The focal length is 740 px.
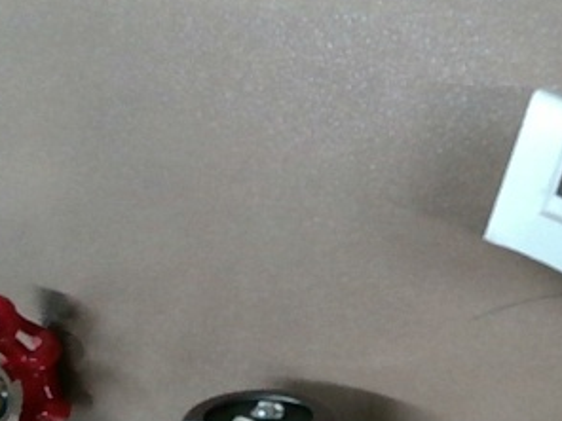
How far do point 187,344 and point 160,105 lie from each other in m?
0.056

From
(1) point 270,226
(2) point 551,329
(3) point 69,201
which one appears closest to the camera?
(2) point 551,329

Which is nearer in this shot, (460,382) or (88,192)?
(460,382)

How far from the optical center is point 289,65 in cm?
15.6

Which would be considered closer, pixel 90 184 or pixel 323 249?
pixel 323 249

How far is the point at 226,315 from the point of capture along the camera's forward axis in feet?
0.553

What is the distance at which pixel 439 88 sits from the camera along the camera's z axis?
0.144 m

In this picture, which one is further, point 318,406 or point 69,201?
point 69,201

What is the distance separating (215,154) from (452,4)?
0.060 meters

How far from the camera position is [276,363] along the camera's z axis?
0.165 metres

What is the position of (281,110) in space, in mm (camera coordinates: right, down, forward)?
(0, -21, 158)

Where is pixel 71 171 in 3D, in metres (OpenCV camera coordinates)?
(-0.051, -0.009, 0.182)

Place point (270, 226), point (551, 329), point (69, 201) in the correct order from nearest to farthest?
point (551, 329), point (270, 226), point (69, 201)

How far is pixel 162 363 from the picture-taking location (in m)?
0.177

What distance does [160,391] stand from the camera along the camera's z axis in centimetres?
17.8

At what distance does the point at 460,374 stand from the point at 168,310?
0.229 feet

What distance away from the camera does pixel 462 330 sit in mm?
147

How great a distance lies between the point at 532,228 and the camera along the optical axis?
0.381ft

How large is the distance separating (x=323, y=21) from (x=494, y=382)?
3.20 inches

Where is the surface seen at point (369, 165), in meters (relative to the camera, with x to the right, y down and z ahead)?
(0.018, -0.009, 0.151)

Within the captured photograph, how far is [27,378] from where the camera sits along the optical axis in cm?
17.4

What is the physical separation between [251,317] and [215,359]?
14 millimetres

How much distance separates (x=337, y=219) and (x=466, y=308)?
32mm
